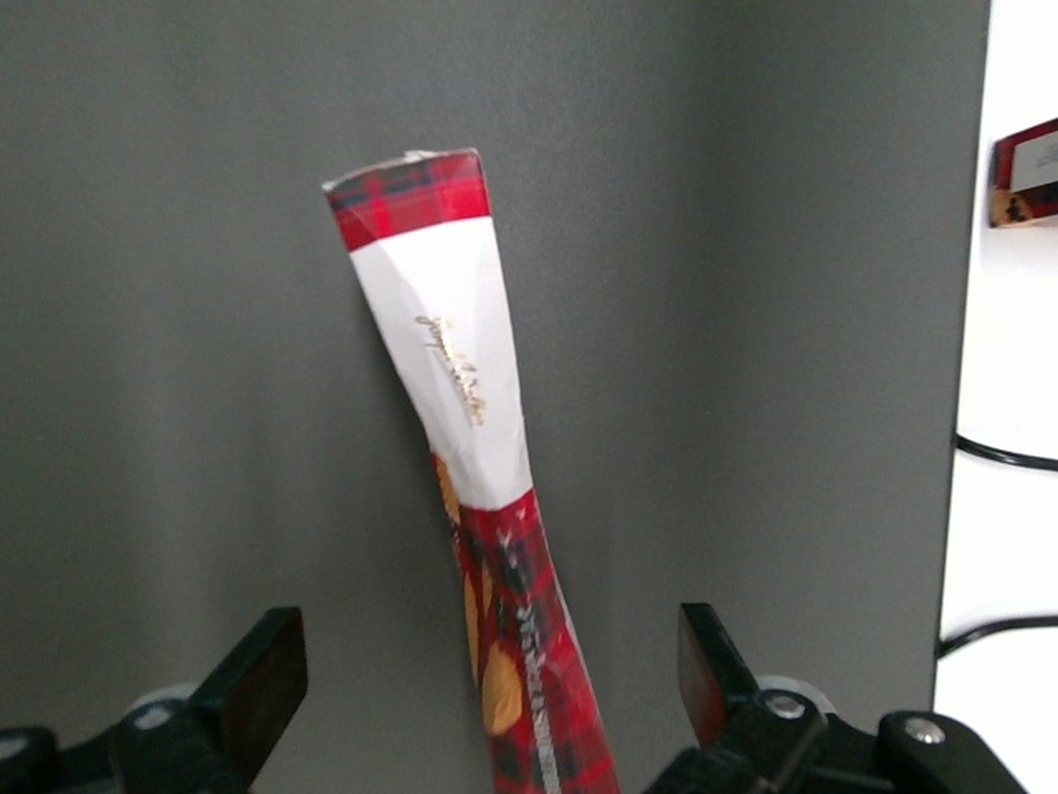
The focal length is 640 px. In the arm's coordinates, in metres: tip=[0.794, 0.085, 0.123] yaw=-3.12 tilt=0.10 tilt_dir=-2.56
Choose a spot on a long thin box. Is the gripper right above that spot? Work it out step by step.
Long thin box: pixel (455, 366)
Going straight down, the gripper lands at: (486, 593)
Offset right in the picture ≈ -0.006 m
Offset up in the picture ≈ 0.062 m
Picture right, in the arm's axes = (cos(yaw), sin(yaw)) = (cos(-3.12), sin(-3.12)) = (-1.000, -0.022)
Picture up, in the arm's axes = (-sin(yaw), cos(yaw)) = (0.022, -1.000)
Move = offset right * picture right + offset up * picture up = -0.006 * (-1.000, -0.022) + 0.062 * (0.022, -1.000) = (0.007, -0.062) m
New position = tip + move = (0.794, 0.085) + (0.007, -0.062) = (0.801, 0.023) m
Distance to move = sqrt(0.007^2 + (-0.062)^2) = 0.062 m
Lined up (within 0.02 m)? 0.062 >= 0.02, so no
